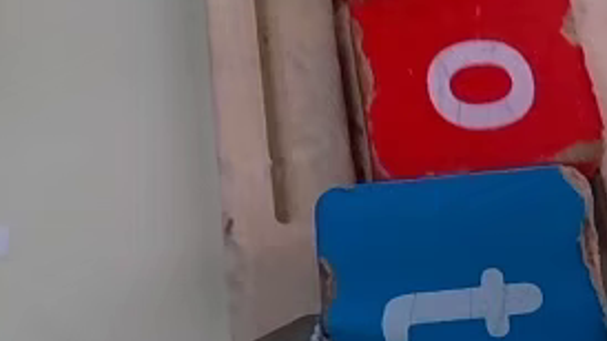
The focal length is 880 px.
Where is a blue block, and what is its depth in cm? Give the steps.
Pixel: (466, 315)
Endpoints: (329, 329), (598, 301)
Size in the image = sqrt((598 - 329)^2 + (329 - 301)^2) = 270 px
Actual size: about 3.0 cm
Distance = focal length * actual size / size in the image = 880 * 3.0 / 270 = 9.8 cm
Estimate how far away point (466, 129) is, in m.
0.119
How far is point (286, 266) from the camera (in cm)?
12.0
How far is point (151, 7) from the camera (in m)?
0.141
